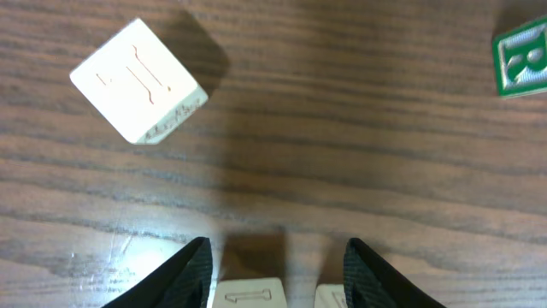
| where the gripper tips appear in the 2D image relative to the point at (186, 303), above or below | above |
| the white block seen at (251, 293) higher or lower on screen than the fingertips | lower |
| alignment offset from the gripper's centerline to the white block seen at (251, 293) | left 1 centimeter; down 3 centimeters |
